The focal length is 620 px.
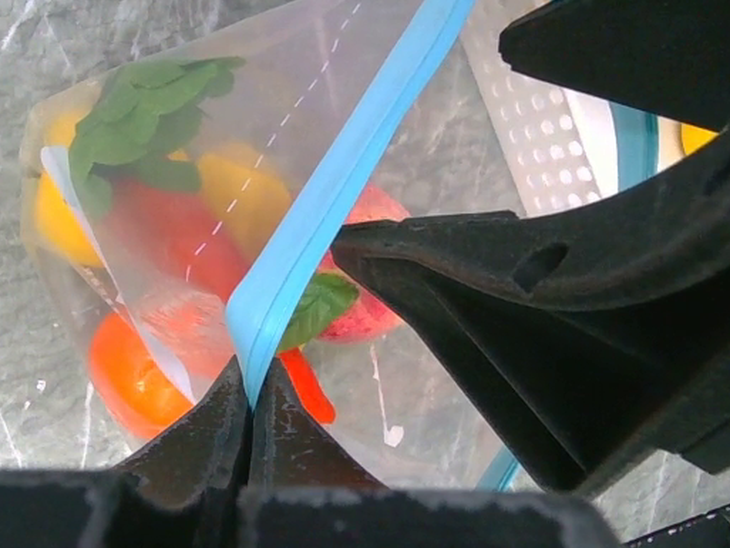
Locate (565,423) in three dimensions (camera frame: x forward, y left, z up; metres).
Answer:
(0.118, -0.037, -0.028)

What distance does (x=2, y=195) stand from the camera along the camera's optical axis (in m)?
0.300

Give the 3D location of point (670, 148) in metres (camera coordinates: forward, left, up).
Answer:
(0.433, -0.198, 0.082)

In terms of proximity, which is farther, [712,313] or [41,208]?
[41,208]

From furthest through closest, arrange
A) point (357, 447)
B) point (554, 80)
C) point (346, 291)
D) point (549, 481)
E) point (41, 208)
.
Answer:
point (357, 447)
point (41, 208)
point (346, 291)
point (554, 80)
point (549, 481)

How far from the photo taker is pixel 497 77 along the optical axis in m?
0.382

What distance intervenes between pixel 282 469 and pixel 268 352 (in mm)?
36

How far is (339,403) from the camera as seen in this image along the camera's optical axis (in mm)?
379

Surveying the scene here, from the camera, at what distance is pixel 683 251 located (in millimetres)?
68

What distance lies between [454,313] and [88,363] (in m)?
0.251

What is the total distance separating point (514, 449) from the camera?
133 millimetres

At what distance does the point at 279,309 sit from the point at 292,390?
0.63 inches

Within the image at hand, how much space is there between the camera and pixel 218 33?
13.35 inches

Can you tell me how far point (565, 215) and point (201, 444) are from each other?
64 mm

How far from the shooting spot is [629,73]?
17.3 cm

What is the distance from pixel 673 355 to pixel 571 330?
0.85 inches

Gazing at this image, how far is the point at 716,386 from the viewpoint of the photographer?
0.270ft

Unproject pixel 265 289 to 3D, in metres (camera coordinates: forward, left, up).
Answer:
(0.115, 0.019, -0.003)

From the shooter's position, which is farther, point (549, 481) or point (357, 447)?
point (357, 447)

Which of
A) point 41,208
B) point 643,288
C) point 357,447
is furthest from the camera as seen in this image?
point 357,447

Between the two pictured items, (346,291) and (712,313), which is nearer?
(712,313)

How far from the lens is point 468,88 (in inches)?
15.87

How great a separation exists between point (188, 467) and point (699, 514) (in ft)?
1.734
